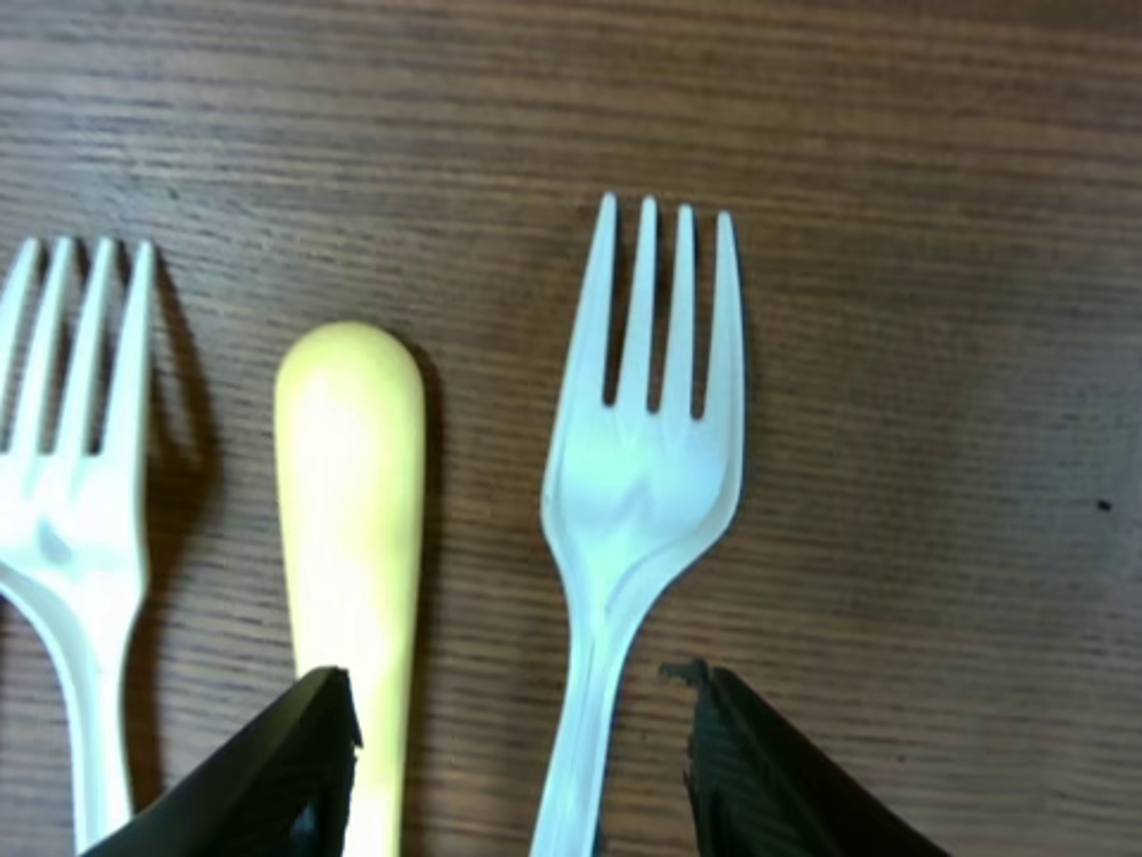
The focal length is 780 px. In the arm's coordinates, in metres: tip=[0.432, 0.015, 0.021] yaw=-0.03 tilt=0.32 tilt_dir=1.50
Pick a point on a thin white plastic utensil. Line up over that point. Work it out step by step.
Thin white plastic utensil: at (641, 474)
Going straight down, the gripper lands at: (520, 611)
Gap right in the picture ≈ 0.017 m
Gap up in the picture ≈ 0.024 m
Picture right, in the arm's axes = (cos(yaw), sin(yaw)) = (cos(-0.03), sin(-0.03)) = (1.000, -0.030)
Picture up, in the arm's axes = (-sin(yaw), cos(yaw)) = (0.030, 1.000)
Move = gap right × picture right + gap up × picture up = 0.017 × (1.000, -0.030) + 0.024 × (0.030, 1.000) = (0.018, 0.023) m
New position = tip + move = (0.432, 0.015) + (0.018, 0.023) = (0.450, 0.038) m
Distance to move = √(0.018² + 0.023²) = 0.029 m
Lined up before moving (within 0.02 m)? 0.029 ≥ 0.02, so no
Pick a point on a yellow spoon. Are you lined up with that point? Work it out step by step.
Yellow spoon: at (350, 448)
Going straight down, the gripper lands at: (520, 611)
Gap right in the picture ≈ -0.026 m
Gap up in the picture ≈ 0.027 m
Picture right, in the arm's axes = (cos(yaw), sin(yaw)) = (cos(-0.03), sin(-0.03)) = (1.000, -0.030)
Picture up, in the arm's axes = (-sin(yaw), cos(yaw)) = (0.030, 1.000)
Move = gap right × picture right + gap up × picture up = -0.026 × (1.000, -0.030) + 0.027 × (0.030, 1.000) = (-0.025, 0.028) m
New position = tip + move = (0.432, 0.015) + (-0.025, 0.028) = (0.407, 0.043) m
Distance to move = √((-0.025)² + 0.028²) = 0.038 m
Lined up (within 0.02 m)? 0.038 ≥ 0.02, so no
